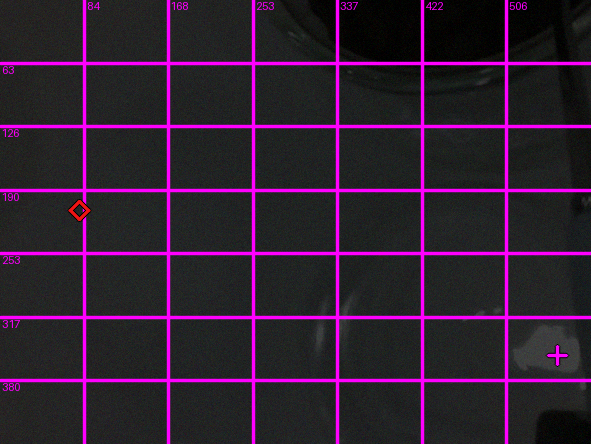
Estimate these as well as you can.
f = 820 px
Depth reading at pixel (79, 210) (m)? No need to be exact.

0.27 m.

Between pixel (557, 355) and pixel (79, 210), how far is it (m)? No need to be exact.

0.16 m.

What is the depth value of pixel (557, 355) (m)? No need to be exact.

0.22 m.

